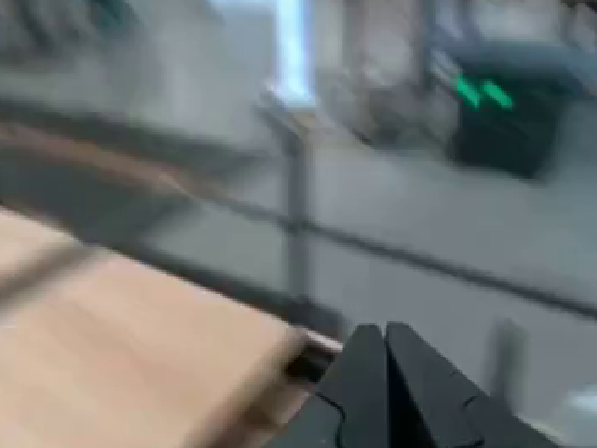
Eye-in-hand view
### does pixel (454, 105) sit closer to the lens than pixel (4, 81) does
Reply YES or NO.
YES.

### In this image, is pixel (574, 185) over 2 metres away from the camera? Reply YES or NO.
YES.

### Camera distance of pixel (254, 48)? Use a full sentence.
As far as I can tell, pixel (254, 48) is 4.47 metres from the camera.

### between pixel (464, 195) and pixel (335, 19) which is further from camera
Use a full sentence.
Of the pair pixel (464, 195) and pixel (335, 19), the one farther out is pixel (335, 19).

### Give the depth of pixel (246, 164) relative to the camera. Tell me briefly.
The camera sees pixel (246, 164) at a depth of 2.63 metres.

